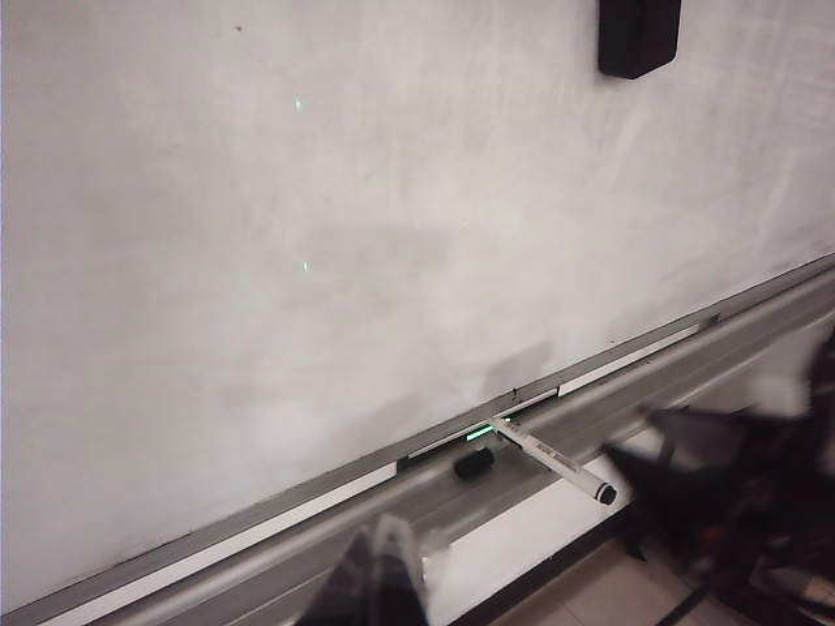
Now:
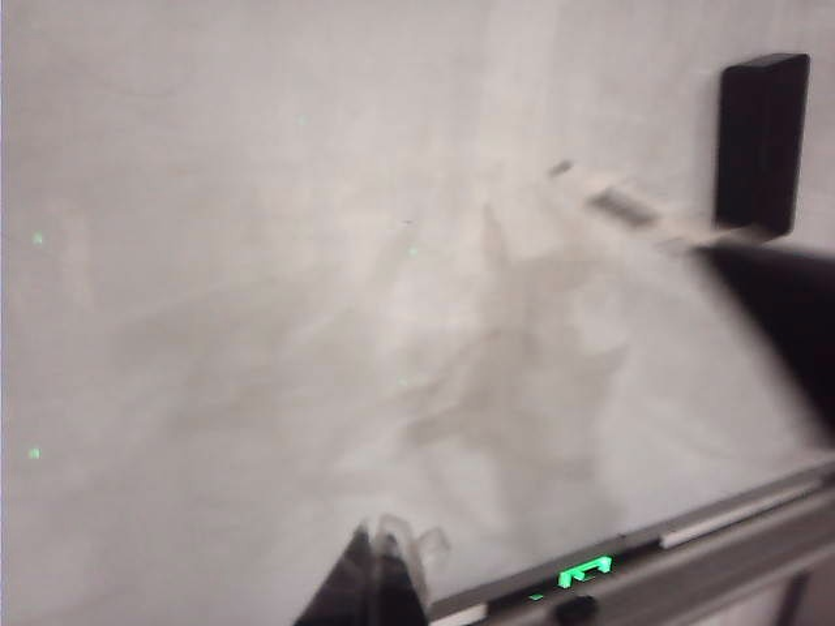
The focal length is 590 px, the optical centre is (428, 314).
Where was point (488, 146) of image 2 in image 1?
out of view
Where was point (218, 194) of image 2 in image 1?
out of view
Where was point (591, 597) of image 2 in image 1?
[490, 450]
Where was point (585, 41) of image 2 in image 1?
out of view
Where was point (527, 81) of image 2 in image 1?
out of view
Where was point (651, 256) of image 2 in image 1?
[533, 87]
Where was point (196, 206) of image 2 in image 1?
out of view
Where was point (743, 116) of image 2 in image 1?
out of view
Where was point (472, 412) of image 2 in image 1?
[350, 272]
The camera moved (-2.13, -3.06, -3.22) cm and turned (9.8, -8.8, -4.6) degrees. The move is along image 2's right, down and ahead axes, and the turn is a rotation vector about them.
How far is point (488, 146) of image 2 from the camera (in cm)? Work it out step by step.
Same point in image 1: out of view, so can't triangulate
Estimated depth ≈ 32.4 cm
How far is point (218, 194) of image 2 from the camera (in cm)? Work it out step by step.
Same point in image 1: out of view, so can't triangulate
Estimated depth ≈ 26.9 cm
